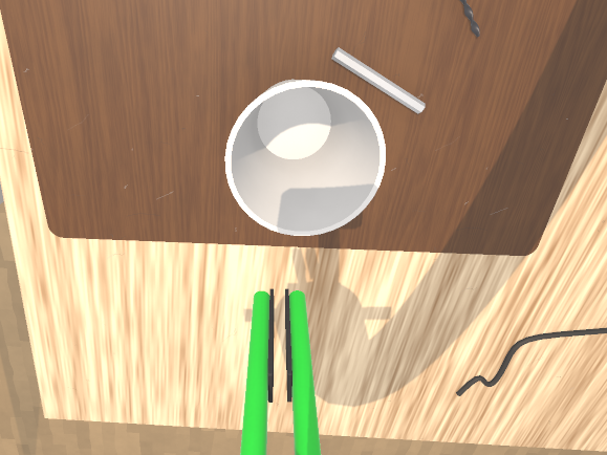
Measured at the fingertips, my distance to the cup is 7.2in.
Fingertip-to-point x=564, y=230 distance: 12.5in.
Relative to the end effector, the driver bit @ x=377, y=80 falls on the right.
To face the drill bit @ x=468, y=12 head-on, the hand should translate 4.8in right and 3.5in up.
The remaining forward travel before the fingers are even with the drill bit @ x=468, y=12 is 7.3in.
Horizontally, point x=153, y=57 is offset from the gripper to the left.
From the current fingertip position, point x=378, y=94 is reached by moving 2.8in right, 1.5in up and 7.4in forward.
